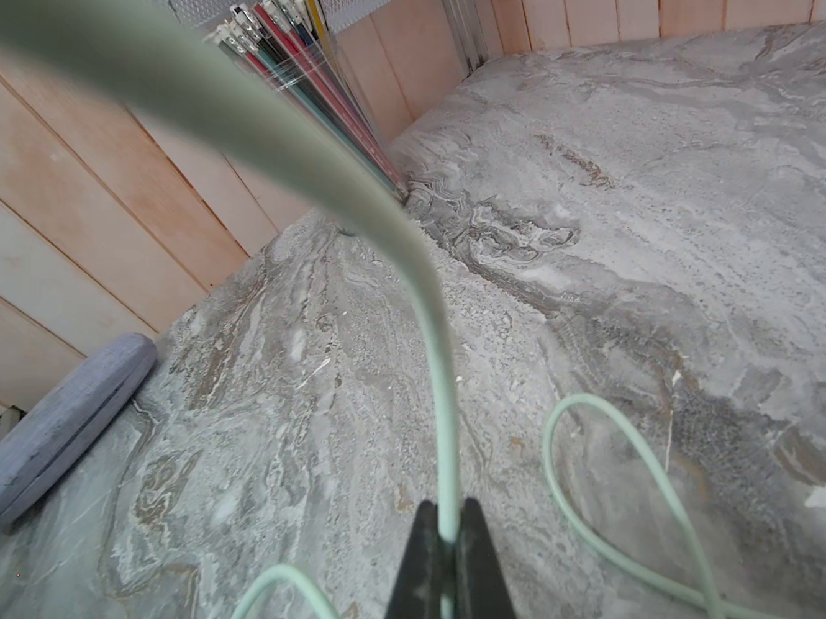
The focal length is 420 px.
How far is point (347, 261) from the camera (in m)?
0.382
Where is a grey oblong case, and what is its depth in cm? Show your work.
Location: (58, 429)
Edges: (30, 411), (79, 456)
Size in pixels = √((79 - 30)² + (456 - 411)²) = 67 px
True size ≈ 5.1 cm
Depth = focal length × true size / size in pixels = 420 × 5.1 / 67 = 32.0 cm
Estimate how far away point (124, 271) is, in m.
0.479
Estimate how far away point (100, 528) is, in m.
0.273
